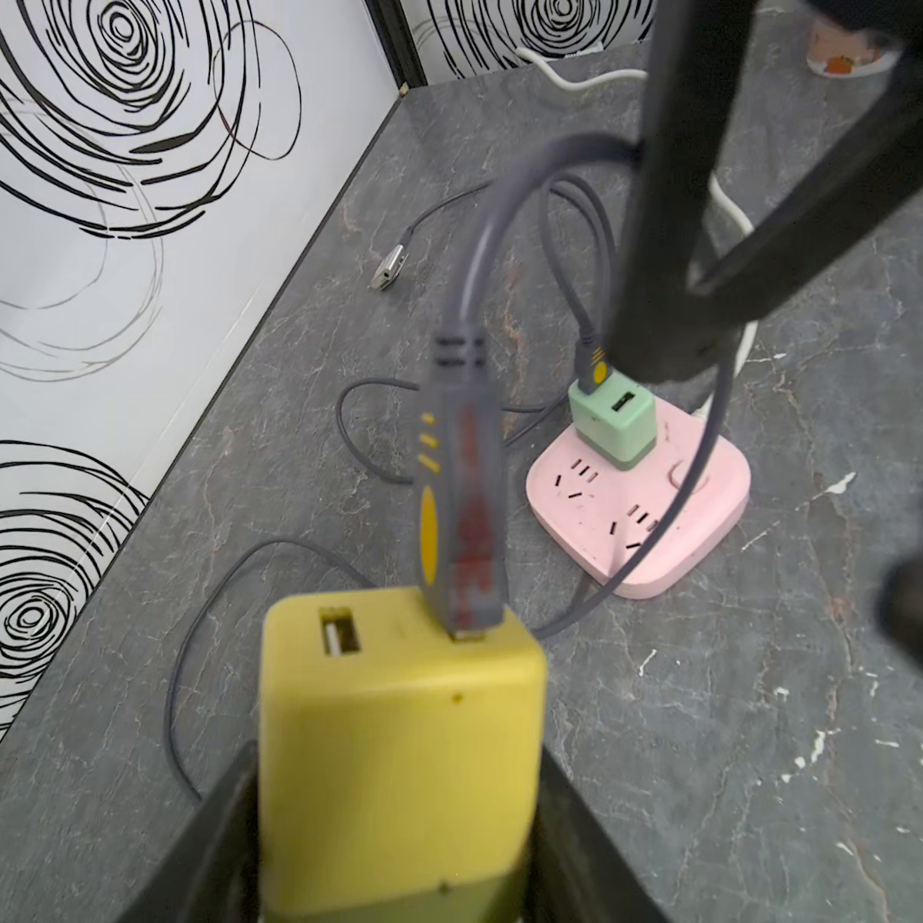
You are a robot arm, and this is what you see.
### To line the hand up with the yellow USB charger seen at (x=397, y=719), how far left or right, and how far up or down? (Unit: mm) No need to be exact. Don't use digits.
right by zero millimetres, then up by twenty-nine millimetres

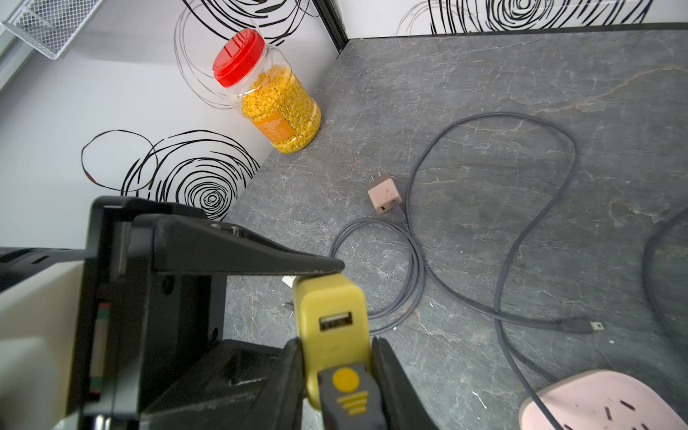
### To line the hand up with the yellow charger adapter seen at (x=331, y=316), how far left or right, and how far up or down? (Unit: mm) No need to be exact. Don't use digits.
left by two millimetres, then up by eighteen millimetres

